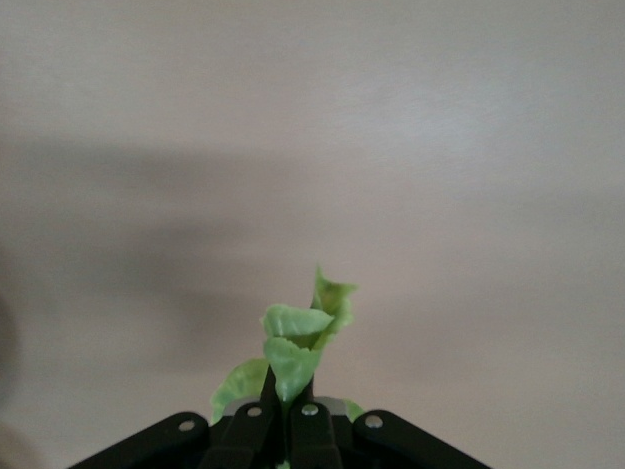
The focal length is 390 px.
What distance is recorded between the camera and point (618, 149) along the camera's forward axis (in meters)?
0.312

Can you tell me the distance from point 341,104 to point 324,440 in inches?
9.82

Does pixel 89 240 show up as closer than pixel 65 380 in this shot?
Yes

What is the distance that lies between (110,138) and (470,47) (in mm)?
281

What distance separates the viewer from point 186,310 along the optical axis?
13.07 inches

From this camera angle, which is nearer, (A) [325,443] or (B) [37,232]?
(A) [325,443]

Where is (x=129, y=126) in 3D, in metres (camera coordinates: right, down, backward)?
(-0.139, -0.082, -0.294)

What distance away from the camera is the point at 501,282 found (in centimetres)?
33.6

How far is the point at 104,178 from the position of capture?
0.997ft

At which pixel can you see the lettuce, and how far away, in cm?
(293, 349), 13.3 cm

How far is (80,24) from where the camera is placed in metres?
0.275

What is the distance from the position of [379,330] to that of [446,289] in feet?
0.227

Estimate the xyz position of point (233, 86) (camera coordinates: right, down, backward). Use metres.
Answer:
(-0.059, -0.110, -0.289)

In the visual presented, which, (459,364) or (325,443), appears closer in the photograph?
(325,443)

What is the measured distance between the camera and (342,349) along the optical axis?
34.7 centimetres

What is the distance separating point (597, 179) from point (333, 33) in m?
0.247

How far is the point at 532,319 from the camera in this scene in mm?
346

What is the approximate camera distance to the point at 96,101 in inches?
11.36
